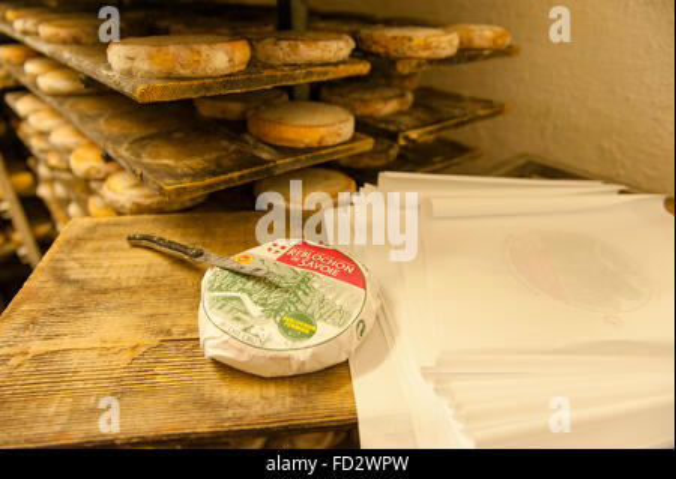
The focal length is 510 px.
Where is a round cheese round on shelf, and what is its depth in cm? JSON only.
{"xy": [287, 310], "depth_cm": 38.3}
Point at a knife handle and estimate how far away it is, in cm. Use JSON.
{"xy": [165, 245], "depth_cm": 48.3}
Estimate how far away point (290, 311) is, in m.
0.382
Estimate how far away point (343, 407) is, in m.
0.343
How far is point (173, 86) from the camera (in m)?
0.461
